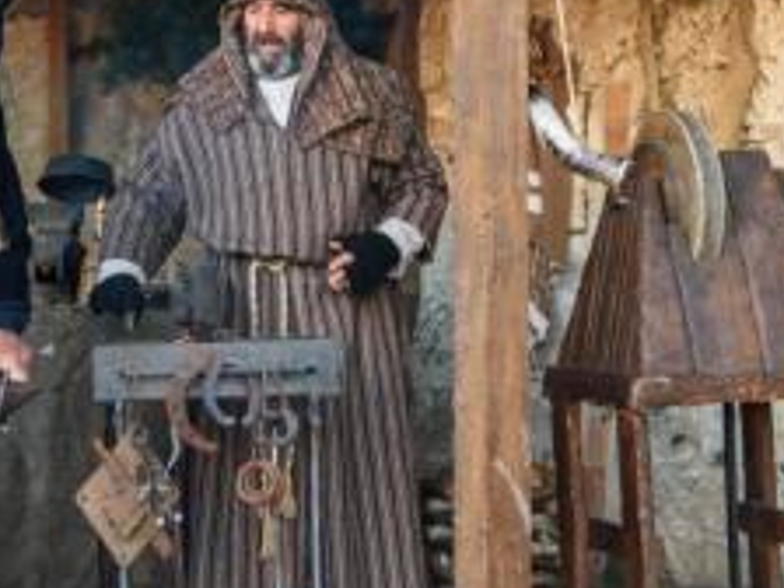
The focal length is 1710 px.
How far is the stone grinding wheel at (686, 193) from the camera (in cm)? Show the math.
Opposite edges: (647, 113), (722, 242)
Physical span ≈ 35.6 cm
Apparent span = √((722 − 647)² + (242 − 113)²) = 149 px
Distance = focal length × physical span / apparent span = 1710 × 35.6 / 149 = 408.6 cm
